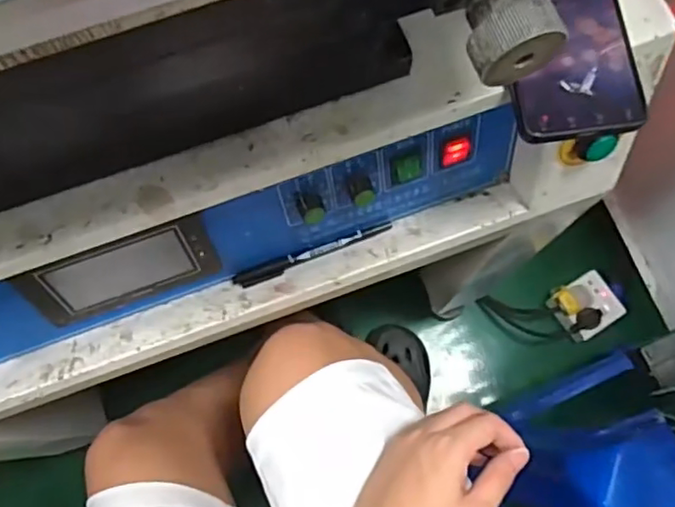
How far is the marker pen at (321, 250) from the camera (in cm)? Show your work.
Edges: (233, 283), (392, 225)
Actual size across the view: about 14.1 cm
Size in the image = sqrt((392 - 233)^2 + (283 - 225)^2) = 169 px
Focal length: about 620 px
Distance from the camera = focal length * actual size / size in the image = 620 * 14.1 / 169 = 51.7 cm
